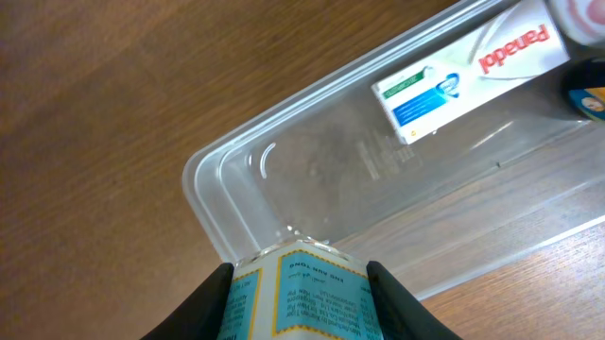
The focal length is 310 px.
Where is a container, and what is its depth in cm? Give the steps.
Location: (441, 206)
Opposite edges: (341, 69), (458, 283)
Span in pixels = √((458 - 341)² + (283 - 69)²) = 244 px
Physical span ≈ 21.4 cm
Distance = focal length · physical span / span in pixels = 310 · 21.4 / 244 = 27.2 cm
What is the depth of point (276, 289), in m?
0.07
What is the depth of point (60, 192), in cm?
29.0
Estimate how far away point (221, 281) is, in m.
0.08
